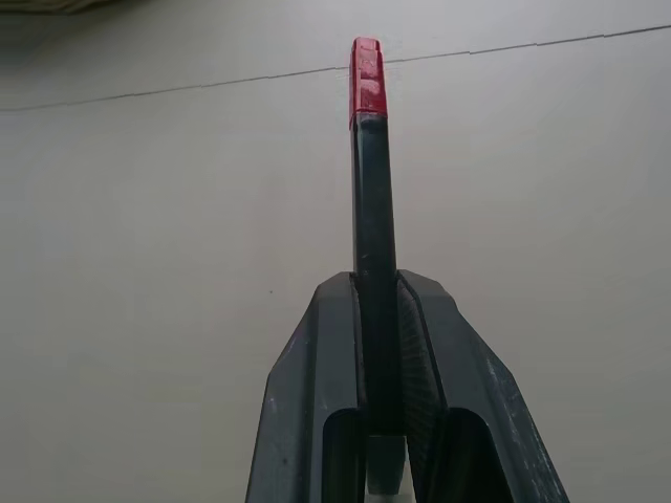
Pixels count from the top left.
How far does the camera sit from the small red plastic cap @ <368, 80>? Estimated at 112mm.
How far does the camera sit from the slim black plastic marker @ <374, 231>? Estimated at 94mm.
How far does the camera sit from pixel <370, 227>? Estimated at 94mm.
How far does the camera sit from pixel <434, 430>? Estimated at 61mm.
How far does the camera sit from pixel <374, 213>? Estimated at 96mm.
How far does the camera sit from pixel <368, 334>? Estimated at 85mm.
